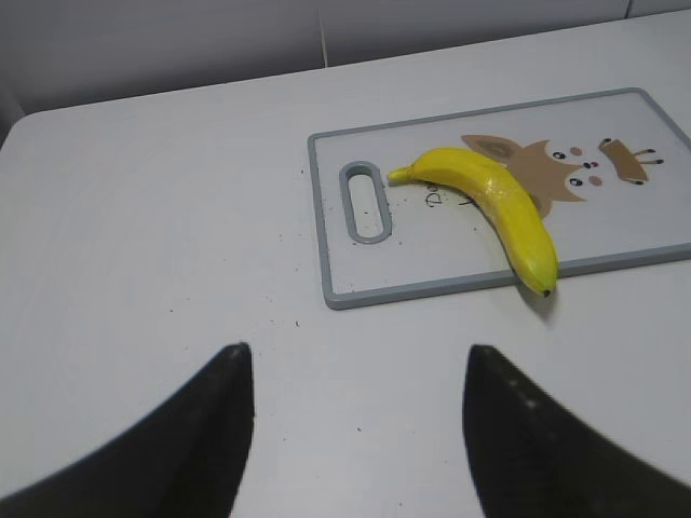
**I need to know which of the point at (242,212) and the point at (10,449) is farther from the camera.
A. the point at (242,212)
B. the point at (10,449)**
A

**I need to know which of the desk at pixel (163,215) and the point at (71,106) is farther from the camera.
A. the point at (71,106)
B. the desk at pixel (163,215)**
A

**I need to know which of the point at (209,412) and the point at (604,152) is farther from the camera.
A. the point at (209,412)
B. the point at (604,152)**
B

**I need to know which of the point at (504,339) and the point at (48,138) is farther from the camera.
A. the point at (504,339)
B. the point at (48,138)**
B

